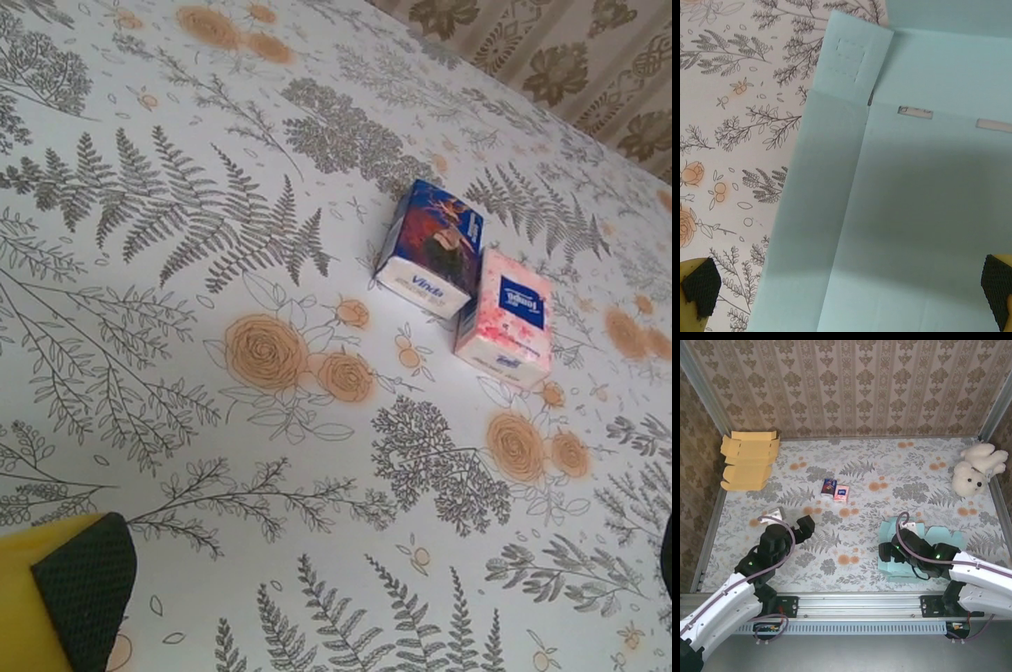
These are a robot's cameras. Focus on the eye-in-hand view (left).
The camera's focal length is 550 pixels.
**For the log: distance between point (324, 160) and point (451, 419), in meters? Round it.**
0.18

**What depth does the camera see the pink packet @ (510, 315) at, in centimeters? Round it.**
30

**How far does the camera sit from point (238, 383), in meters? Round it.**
0.25

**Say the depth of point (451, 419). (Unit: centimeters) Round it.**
29

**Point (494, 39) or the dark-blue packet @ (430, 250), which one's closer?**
dark-blue packet @ (430, 250)

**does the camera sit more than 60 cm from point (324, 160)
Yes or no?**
no

